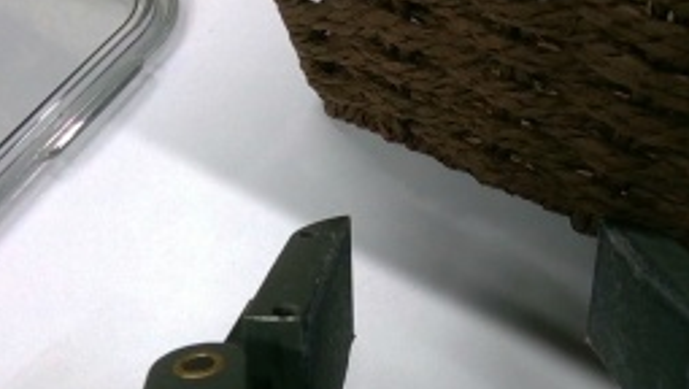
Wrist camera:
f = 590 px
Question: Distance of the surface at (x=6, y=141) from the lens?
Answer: The camera is separated from the surface at (x=6, y=141) by 7.3 in.

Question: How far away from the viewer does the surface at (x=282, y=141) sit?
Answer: The camera sees the surface at (x=282, y=141) at a depth of 6.7 in.

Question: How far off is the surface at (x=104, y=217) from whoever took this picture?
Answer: From the viewpoint of this photo, the surface at (x=104, y=217) is 6.6 in away.

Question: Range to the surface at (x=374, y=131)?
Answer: The depth of the surface at (x=374, y=131) is 6.4 in.

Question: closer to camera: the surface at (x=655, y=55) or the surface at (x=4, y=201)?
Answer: The surface at (x=655, y=55) and the surface at (x=4, y=201) differ in depth, and the closer of them is the surface at (x=655, y=55).

